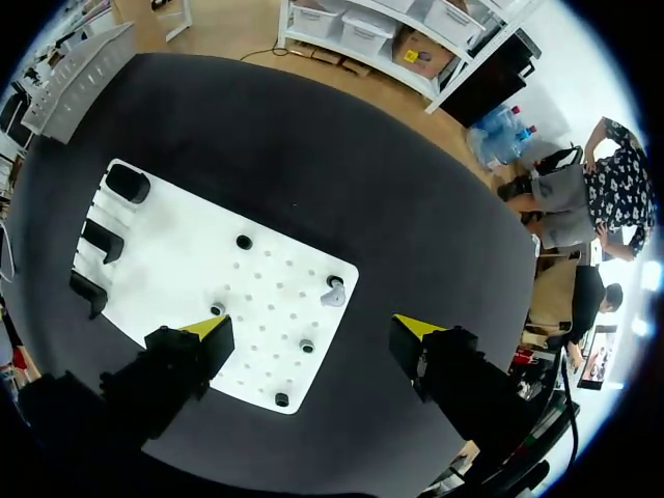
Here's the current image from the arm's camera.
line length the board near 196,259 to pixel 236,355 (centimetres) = 8.8
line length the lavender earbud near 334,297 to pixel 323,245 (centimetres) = 5.7
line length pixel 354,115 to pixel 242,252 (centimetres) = 18.7
